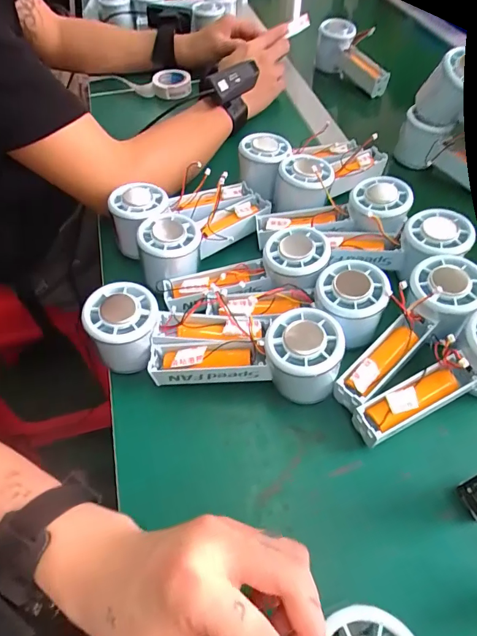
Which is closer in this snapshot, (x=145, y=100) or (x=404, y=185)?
(x=404, y=185)

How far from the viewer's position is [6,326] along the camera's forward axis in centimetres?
67.2

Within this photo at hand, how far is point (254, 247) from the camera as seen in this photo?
0.444 metres

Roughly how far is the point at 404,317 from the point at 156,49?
557 mm

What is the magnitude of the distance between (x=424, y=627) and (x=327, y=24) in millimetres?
777

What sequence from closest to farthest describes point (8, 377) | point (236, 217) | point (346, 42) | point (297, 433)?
point (297, 433) → point (236, 217) → point (346, 42) → point (8, 377)

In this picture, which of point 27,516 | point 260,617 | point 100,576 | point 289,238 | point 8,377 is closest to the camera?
point 260,617

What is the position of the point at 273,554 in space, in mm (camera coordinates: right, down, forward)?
(17, 114, 199)

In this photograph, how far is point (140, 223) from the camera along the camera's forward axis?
14.84 inches

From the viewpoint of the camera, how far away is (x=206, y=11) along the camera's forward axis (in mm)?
679

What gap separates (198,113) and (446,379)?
402mm

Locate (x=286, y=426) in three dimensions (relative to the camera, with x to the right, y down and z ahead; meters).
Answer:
(0.038, 0.086, 0.327)

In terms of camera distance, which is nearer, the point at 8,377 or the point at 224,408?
the point at 224,408

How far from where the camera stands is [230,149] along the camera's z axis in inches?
22.65

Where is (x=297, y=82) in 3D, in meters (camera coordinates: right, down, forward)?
(0.087, -0.348, 0.606)

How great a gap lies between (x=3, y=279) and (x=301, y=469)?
0.527 meters

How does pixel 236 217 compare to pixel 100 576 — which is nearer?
pixel 100 576

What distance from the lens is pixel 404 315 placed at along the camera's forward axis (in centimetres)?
33.7

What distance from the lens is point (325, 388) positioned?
317 millimetres

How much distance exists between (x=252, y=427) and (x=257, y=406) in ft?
0.057

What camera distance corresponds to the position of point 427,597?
0.260 metres

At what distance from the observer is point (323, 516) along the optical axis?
0.292 m

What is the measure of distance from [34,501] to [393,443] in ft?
0.823
